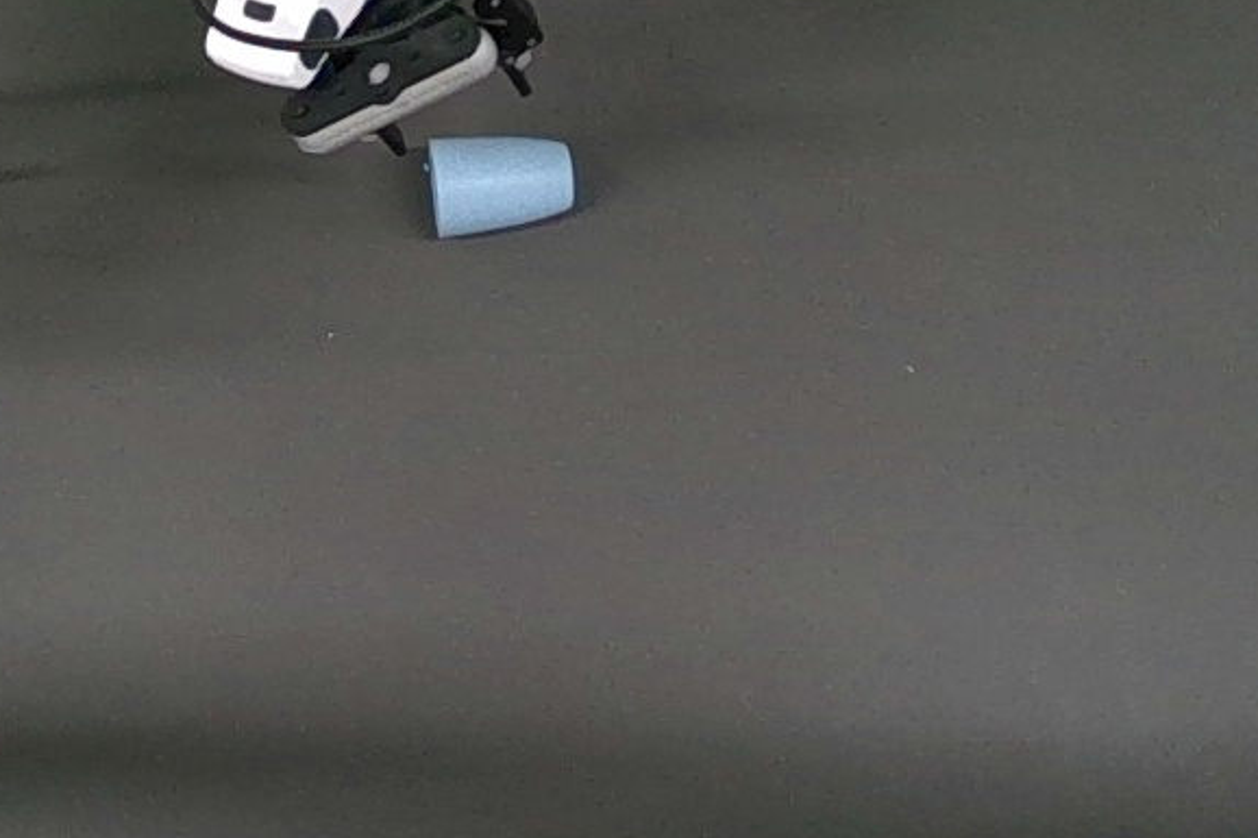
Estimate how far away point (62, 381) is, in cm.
110.0
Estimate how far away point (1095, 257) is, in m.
1.098
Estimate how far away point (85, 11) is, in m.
1.215
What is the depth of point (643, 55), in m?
1.178
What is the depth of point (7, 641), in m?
1.030
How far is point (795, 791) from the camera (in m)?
0.974
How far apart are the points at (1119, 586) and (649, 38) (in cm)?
55.5
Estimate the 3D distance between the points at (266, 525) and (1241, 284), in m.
0.765
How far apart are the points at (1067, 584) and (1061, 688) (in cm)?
7.3
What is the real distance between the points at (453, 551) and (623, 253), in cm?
26.7
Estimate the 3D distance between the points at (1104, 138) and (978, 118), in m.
0.098
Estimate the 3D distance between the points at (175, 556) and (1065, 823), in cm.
65.0
